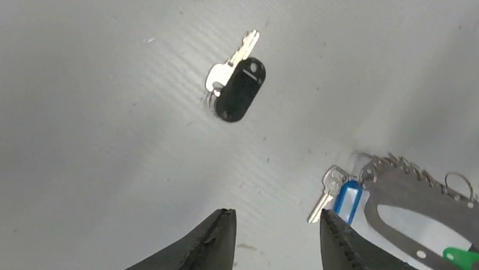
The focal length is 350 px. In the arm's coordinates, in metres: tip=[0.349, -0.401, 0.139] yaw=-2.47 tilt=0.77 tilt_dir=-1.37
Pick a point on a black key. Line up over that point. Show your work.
Black key: pixel (236, 90)
Where the gripper would land: (212, 168)
Offset right in the picture ≈ 0.019 m
Offset up in the picture ≈ 0.056 m
Picture right, in the arm's axes = (cos(yaw), sin(yaw)) = (cos(-2.47), sin(-2.47)) = (-0.783, -0.622)
Picture up, in the arm's axes = (-sin(yaw), cos(yaw)) = (0.622, -0.783)
Move = offset right × picture right + offset up × picture up = 0.019 × (-0.783, -0.622) + 0.056 × (0.622, -0.783) = (0.020, -0.056) m
New position = tip + move = (0.349, -0.401) + (0.020, -0.056) = (0.369, -0.457) m
Length of the move = √(0.020² + (-0.056)²) = 0.059 m
Lined up before the move (within 0.02 m)? 0.059 ≥ 0.02, so no
